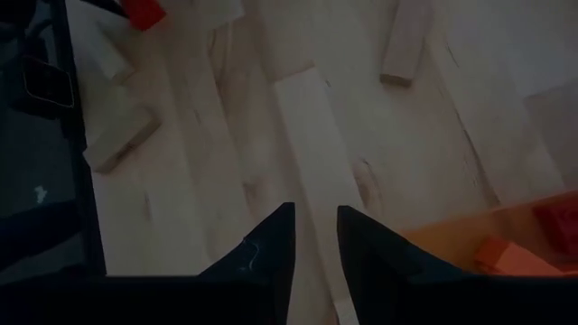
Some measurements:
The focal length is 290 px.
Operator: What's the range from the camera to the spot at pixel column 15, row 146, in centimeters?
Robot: Estimated at 31 centimeters.
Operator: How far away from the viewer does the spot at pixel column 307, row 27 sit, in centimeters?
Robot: Maybe 27 centimeters.
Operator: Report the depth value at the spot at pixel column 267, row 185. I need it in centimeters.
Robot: Roughly 25 centimeters from the viewpoint.
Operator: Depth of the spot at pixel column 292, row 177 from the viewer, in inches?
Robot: Close to 10 inches.
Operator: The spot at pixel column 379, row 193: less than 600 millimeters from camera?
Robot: Yes
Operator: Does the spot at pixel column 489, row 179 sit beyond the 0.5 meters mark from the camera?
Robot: No
